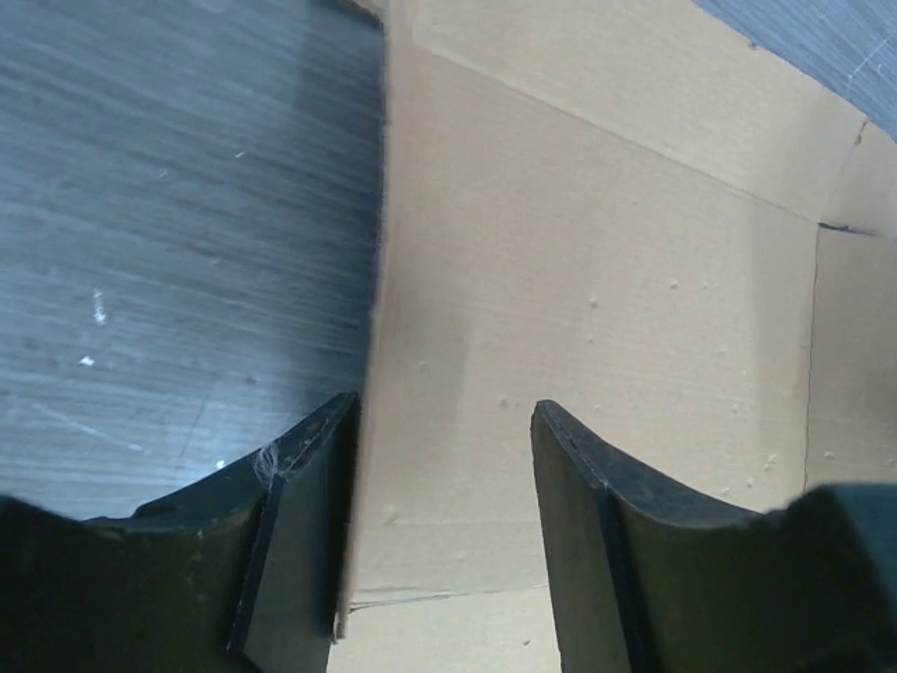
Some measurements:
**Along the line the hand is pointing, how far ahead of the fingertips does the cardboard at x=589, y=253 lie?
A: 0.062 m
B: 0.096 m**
B

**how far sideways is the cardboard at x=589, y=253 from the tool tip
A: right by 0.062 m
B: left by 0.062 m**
A

